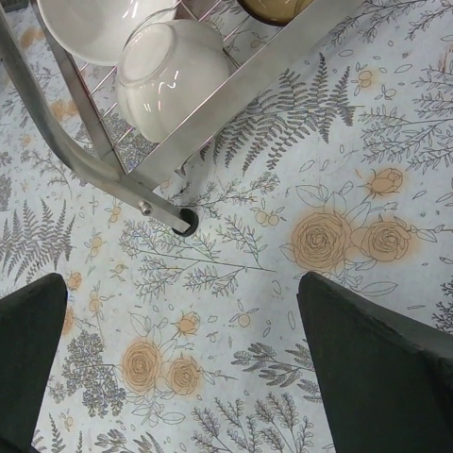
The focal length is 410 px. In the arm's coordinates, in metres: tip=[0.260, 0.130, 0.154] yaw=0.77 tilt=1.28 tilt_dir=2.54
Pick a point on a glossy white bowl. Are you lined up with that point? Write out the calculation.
Glossy white bowl: pixel (173, 70)
Where the gripper would land if it went straight down: (311, 323)
Offset right in the image ≈ -0.049 m
Offset up in the image ≈ 0.165 m
Image right, in the arm's axes = (cos(yaw), sin(yaw)) = (cos(0.77), sin(0.77)) = (0.718, 0.696)
Image up, in the arm's axes = (-sin(yaw), cos(yaw)) = (-0.696, 0.718)
Move = offset right · image right + offset up · image up = -0.049 · (0.718, 0.696) + 0.165 · (-0.696, 0.718) = (-0.150, 0.084) m
New position = tip + move = (0.260, 0.130) + (-0.150, 0.084) = (0.110, 0.214) m
Length of the move = √((-0.150)² + 0.084²) = 0.172 m
Lined up (within 0.02 m)? 0.172 ≥ 0.02, so no
